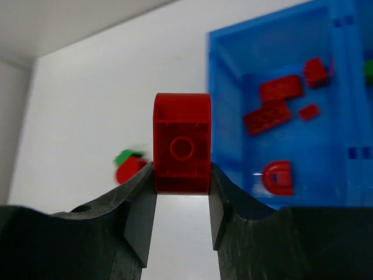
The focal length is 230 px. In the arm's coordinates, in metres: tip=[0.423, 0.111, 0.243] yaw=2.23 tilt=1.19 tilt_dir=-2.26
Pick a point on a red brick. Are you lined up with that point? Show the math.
Red brick: pixel (181, 141)
Where the gripper would land, going straight down: (182, 167)
Offset right in the image ~ 0.013 m
Offset up in the image ~ 0.012 m
Image right, in the arm's axes = (cos(yaw), sin(yaw)) = (cos(2.23), sin(2.23)) = (-0.612, 0.790)
Image up, in the arm's axes = (-sin(yaw), cos(yaw)) = (-0.790, -0.612)
Move = offset right * image right + offset up * image up = 0.013 * (-0.612, 0.790) + 0.012 * (-0.790, -0.612) = (-0.017, 0.003) m
Goal = tip + move = (0.423, 0.111) + (-0.017, 0.003) = (0.406, 0.114) m
Distance to move = sqrt((-0.017)**2 + 0.003**2) = 0.017 m
Lined up (within 0.02 m)? 0.017 < 0.02, so yes
